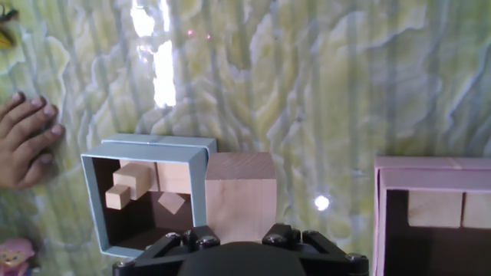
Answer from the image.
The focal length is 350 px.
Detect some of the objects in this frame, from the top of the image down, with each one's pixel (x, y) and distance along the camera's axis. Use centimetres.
1. yellow black toy: [7, 14], 47.3 cm
2. light blue box: [194, 152], 41.5 cm
3. pink box: [400, 249], 43.1 cm
4. pink toy figure: [14, 253], 59.1 cm

